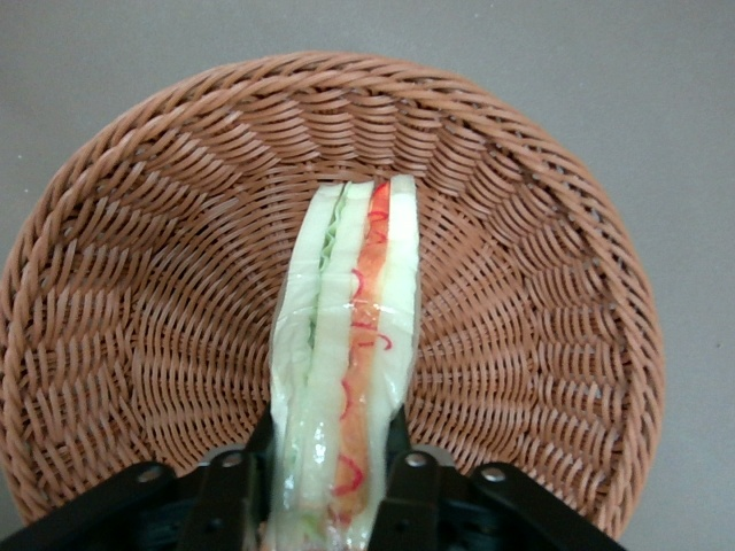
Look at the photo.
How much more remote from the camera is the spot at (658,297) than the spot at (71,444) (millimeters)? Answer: 34 millimetres.
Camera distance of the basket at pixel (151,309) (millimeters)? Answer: 230 millimetres.
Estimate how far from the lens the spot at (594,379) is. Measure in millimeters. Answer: 206 millimetres.
